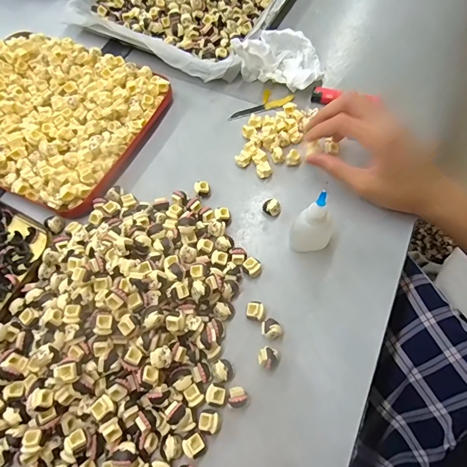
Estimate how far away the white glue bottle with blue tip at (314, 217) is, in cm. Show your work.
Edge pixels: (321, 191), (321, 249)
Real size ≈ 4.9 cm
Size in pixels = 249 - 191 = 58 px
Focal length ≈ 360 px
Distance from the camera = focal length × real size / size in pixels = 360 × 4.9 / 58 = 30.4 cm
